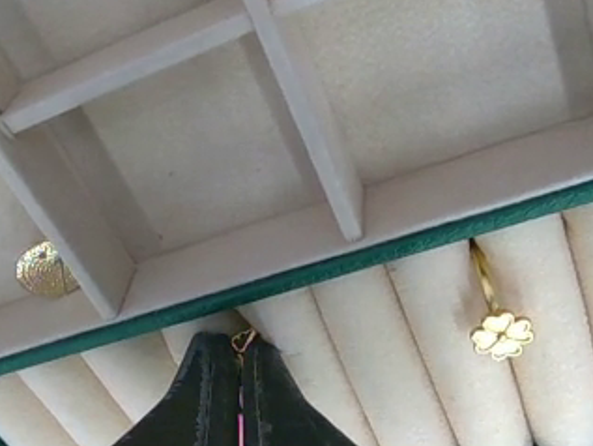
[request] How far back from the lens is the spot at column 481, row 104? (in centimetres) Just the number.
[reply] 12.6
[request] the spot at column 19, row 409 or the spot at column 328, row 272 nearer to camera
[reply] spot at column 328, row 272
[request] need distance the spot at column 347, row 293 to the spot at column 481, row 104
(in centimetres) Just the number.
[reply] 3.9
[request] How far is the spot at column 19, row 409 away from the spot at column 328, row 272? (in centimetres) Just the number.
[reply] 7.8
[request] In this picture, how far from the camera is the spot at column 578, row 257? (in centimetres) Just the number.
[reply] 12.8
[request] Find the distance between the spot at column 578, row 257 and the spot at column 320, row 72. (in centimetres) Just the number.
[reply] 5.4
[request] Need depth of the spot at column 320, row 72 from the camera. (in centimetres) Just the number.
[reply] 12.5
